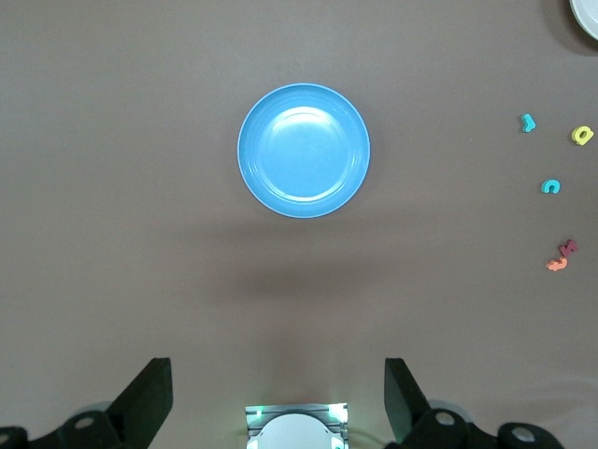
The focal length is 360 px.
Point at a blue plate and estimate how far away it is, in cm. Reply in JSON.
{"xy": [303, 149], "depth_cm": 55.4}
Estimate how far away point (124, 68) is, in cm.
52.7
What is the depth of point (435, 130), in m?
0.554
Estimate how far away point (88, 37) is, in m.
0.516
